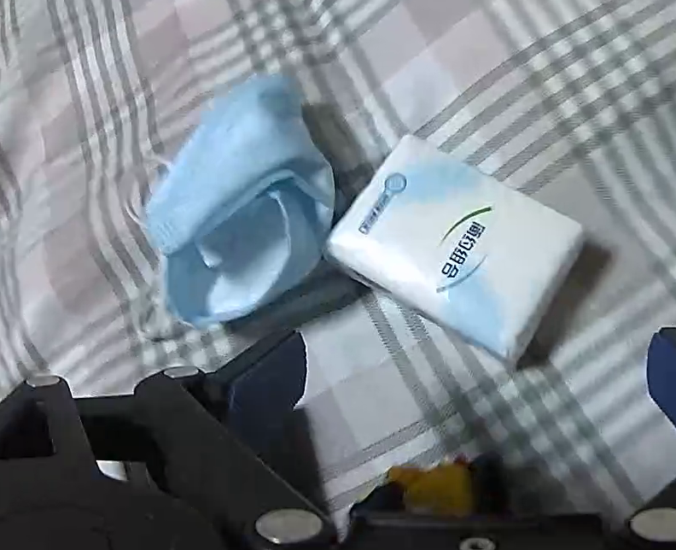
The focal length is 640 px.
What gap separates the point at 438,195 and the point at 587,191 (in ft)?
0.18

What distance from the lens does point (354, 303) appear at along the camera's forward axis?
0.729ft

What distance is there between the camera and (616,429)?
0.18 m

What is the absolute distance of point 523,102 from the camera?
8.33 inches

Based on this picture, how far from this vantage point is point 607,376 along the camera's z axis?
19.0 centimetres

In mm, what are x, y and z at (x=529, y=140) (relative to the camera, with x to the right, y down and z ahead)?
(66, -47, 211)

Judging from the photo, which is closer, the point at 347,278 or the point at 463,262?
the point at 463,262

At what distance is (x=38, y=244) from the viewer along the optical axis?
261 millimetres

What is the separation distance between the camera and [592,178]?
0.680 ft

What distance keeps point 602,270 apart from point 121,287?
0.594 ft

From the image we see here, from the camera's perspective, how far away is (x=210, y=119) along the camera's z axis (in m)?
0.21

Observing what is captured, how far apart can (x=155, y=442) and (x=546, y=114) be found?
17.5 centimetres

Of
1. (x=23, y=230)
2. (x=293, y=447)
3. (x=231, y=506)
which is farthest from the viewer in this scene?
(x=23, y=230)

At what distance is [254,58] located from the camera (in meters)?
0.25

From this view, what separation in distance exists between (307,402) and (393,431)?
31mm

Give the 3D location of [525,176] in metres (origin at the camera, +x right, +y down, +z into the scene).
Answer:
(0.064, -0.034, 0.212)

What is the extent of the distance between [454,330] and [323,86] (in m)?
0.11

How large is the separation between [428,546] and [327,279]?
166mm

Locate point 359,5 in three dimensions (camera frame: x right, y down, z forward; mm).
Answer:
(6, -107, 241)

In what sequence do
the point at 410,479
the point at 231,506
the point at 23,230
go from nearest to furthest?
the point at 231,506 < the point at 410,479 < the point at 23,230

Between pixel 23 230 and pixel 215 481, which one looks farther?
pixel 23 230

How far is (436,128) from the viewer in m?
0.22
